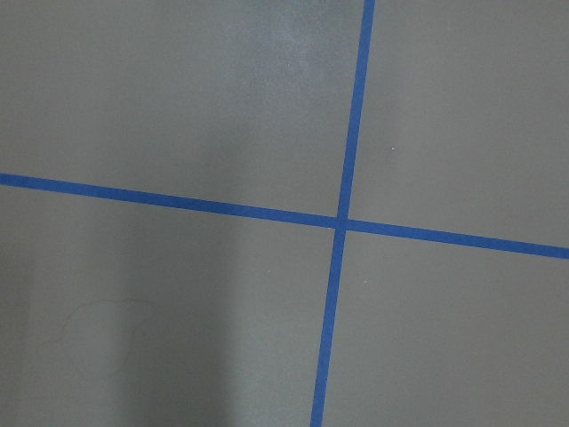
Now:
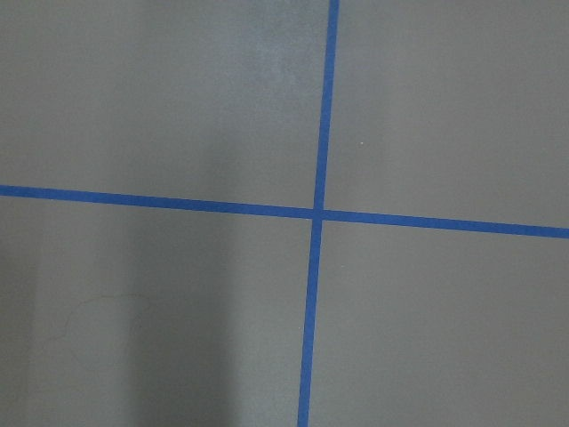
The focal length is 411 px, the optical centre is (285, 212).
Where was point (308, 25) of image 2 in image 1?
[341, 15]
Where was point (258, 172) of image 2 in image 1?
[278, 174]
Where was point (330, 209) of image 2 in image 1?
[355, 219]
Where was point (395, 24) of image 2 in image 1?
[436, 19]
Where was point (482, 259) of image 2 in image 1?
[515, 281]
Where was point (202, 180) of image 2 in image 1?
[217, 179]
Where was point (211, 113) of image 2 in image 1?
[230, 106]
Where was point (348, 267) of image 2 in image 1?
[371, 282]
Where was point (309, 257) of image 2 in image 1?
[330, 270]
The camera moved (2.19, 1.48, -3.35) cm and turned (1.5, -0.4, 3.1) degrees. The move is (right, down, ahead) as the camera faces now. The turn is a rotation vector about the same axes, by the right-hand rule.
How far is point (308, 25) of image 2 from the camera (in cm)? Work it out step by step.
Same point in image 1: (341, 15)
Lens distortion: small
With the camera's turn undone = (341, 15) rotated by (-1.5, 0.4, -3.1) degrees = (333, 25)
Shift in x = 333 - 308 = 25 px
Pixels from centre = 333 - 285 = 48 px
Depth = (focal length * move right - pixels from centre * move ahead) / shift = (411 * 2.19 - 48 * (-3.35)) / 25 = (900.09 - (-160.8)) / 25 = 1060.89 / 25 = 42.4 cm
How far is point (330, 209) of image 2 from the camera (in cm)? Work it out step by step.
Same point in image 1: (355, 219)
Lens distortion: small
With the camera's turn undone = (355, 219) rotated by (-1.5, 0.4, -3.1) degrees = (359, 226)
Shift in x = 359 - 330 = 29 px
Pixels from centre = 359 - 285 = 74 px
Depth = (focal length * move right - pixels from centre * move ahead) / shift = (411 * 2.19 - 74 * (-3.35)) / 29 = (900.09 - (-247.9)) / 29 = 1147.99 / 29 = 39.6 cm
